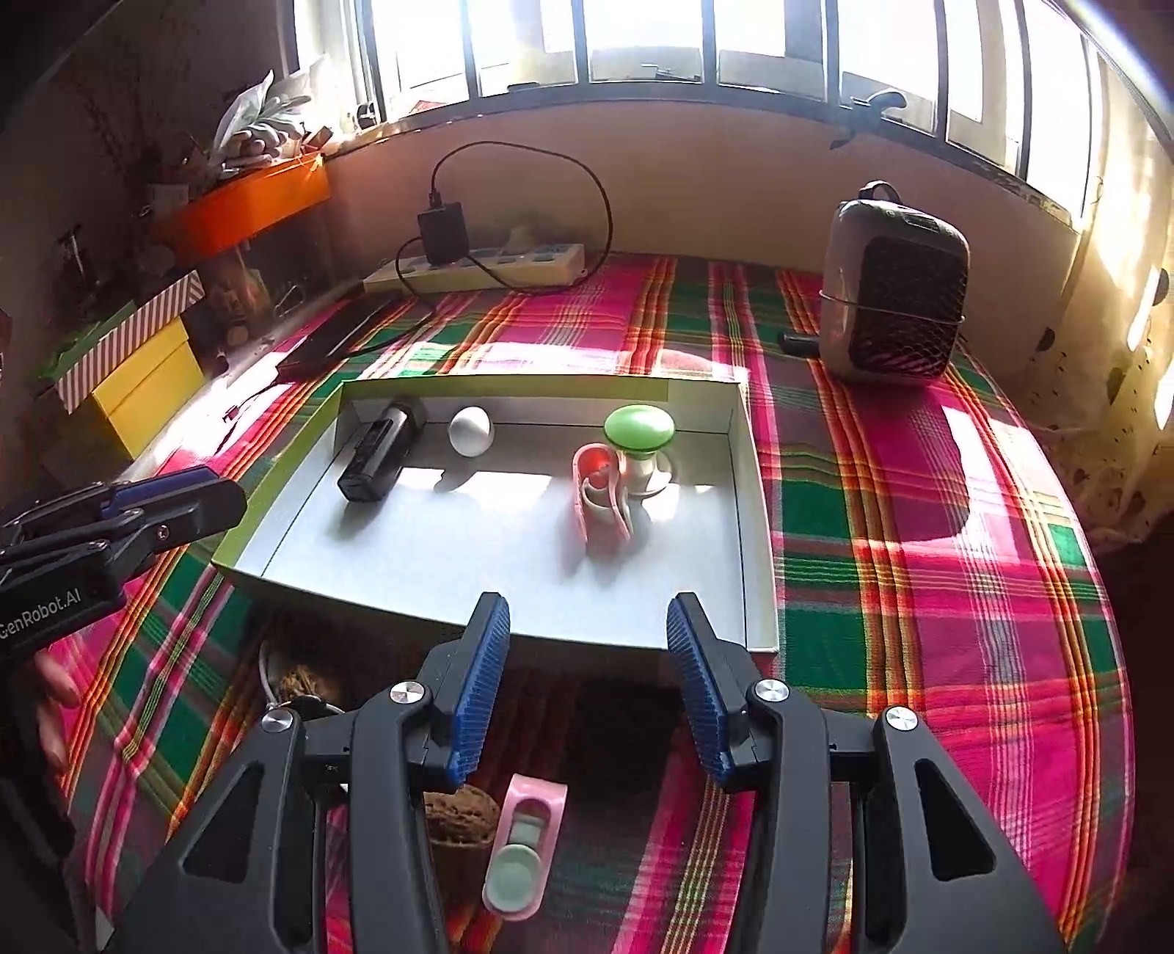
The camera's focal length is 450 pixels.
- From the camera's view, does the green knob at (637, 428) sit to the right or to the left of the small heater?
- Left
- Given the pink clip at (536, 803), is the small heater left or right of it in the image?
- Right
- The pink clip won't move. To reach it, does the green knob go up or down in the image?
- Down
